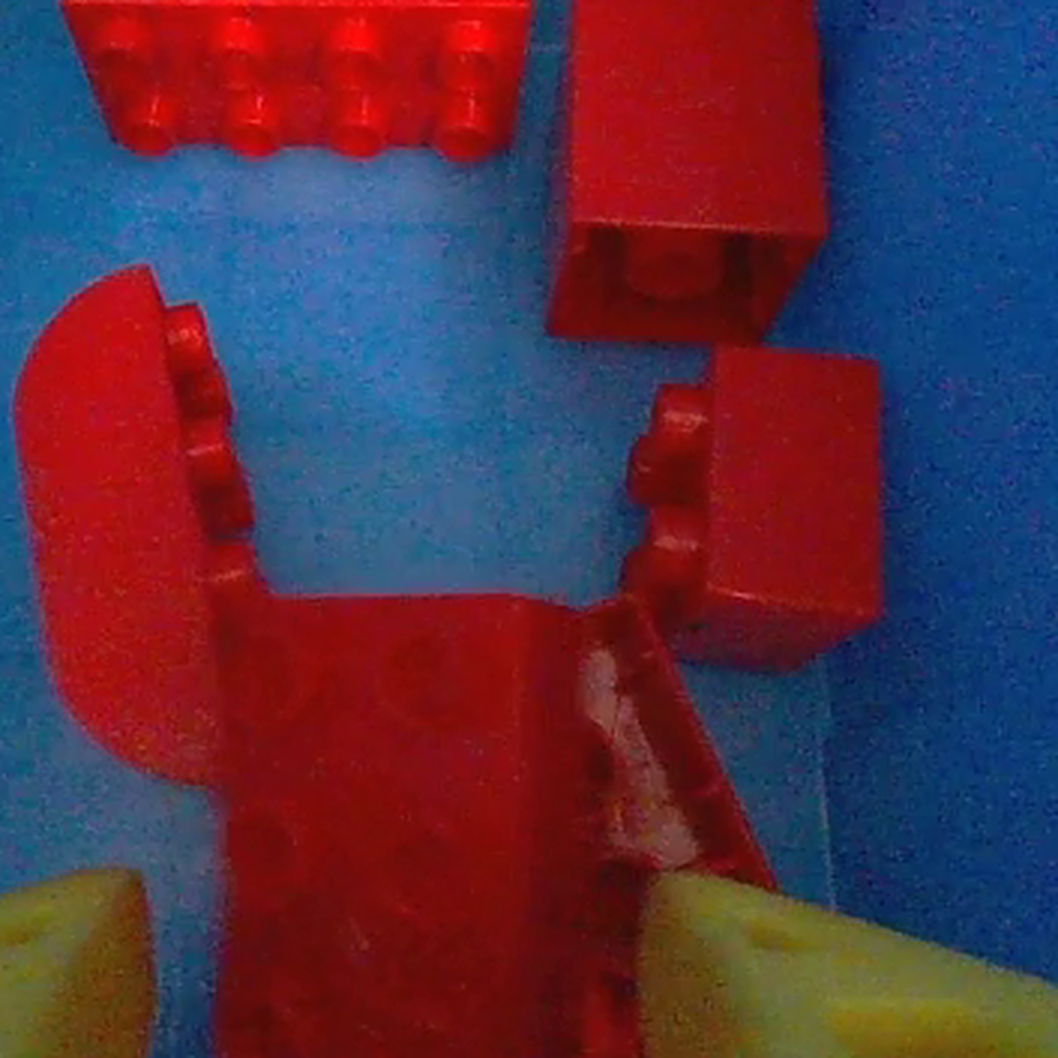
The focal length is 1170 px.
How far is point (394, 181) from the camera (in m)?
0.181
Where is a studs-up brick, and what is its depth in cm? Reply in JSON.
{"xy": [244, 22], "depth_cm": 15.8}
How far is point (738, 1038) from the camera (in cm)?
6.9
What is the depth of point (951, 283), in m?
0.122
